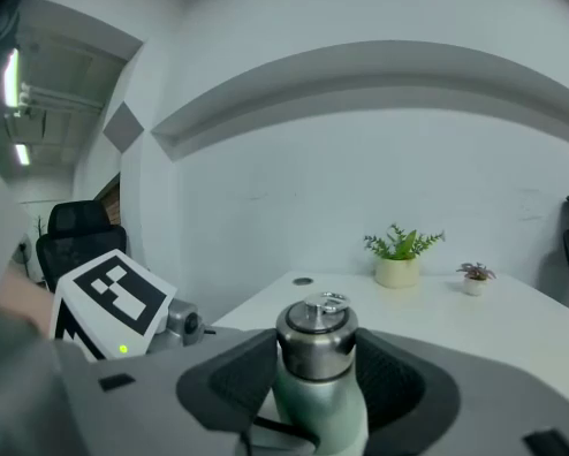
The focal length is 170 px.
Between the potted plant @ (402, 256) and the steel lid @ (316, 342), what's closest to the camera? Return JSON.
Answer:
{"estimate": "steel lid"}
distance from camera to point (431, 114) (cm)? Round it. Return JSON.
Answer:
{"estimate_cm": 40}
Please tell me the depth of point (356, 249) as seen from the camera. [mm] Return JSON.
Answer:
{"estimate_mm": 545}
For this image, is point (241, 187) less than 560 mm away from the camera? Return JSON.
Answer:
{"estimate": false}
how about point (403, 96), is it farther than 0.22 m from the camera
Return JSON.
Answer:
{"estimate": true}
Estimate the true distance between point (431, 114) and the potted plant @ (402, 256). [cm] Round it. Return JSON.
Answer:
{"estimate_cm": 49}
